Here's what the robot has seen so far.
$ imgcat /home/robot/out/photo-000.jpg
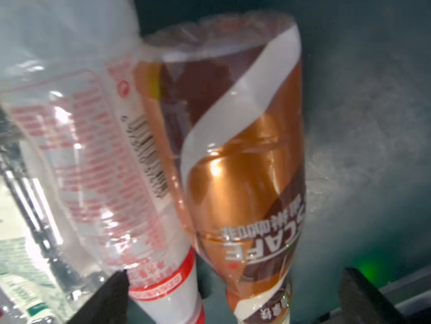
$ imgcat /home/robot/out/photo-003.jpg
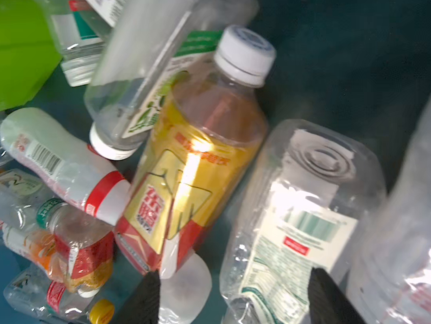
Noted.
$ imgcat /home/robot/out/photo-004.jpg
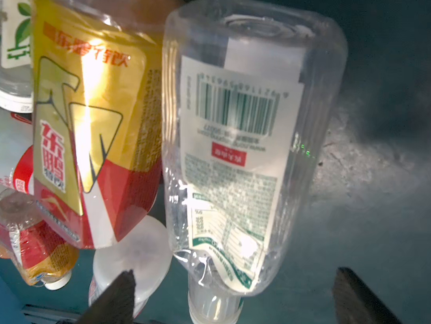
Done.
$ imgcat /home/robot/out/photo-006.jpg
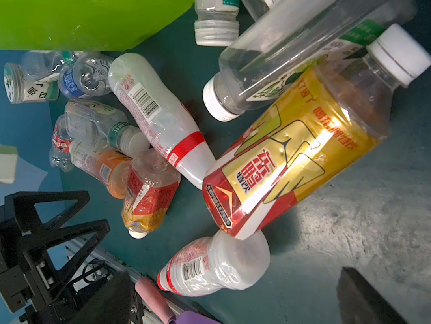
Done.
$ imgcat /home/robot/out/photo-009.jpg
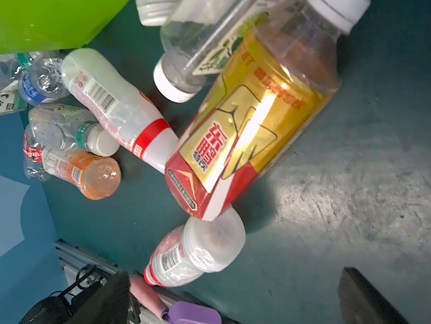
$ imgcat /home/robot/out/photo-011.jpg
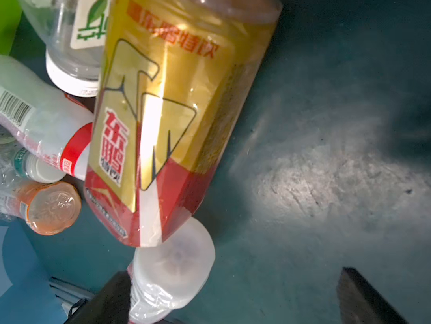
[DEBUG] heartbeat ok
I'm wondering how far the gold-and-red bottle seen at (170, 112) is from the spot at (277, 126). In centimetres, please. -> 6.7 centimetres
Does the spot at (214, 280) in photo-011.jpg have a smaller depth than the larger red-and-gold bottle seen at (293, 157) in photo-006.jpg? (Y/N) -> N
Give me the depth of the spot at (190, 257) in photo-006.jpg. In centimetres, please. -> 30.0 centimetres
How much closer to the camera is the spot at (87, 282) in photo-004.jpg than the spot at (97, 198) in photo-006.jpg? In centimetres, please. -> 18.5 centimetres
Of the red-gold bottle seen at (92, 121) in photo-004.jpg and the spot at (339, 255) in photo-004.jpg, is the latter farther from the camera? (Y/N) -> Y
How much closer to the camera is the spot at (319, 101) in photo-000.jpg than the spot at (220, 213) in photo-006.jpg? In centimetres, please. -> 10.0 centimetres
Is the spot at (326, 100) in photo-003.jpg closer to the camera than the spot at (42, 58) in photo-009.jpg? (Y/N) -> Y
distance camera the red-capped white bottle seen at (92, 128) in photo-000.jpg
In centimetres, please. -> 9.5 centimetres
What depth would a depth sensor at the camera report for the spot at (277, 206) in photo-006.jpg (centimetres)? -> 19.7 centimetres
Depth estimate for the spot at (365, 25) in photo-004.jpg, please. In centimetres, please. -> 10.1 centimetres
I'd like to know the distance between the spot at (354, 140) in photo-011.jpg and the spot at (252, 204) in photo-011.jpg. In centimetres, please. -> 8.0 centimetres
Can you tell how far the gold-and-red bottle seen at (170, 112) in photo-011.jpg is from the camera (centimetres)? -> 10.2 centimetres
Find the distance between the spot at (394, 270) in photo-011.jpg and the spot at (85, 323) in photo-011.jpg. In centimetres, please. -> 14.3 centimetres
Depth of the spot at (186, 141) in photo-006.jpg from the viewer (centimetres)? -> 29.0 centimetres
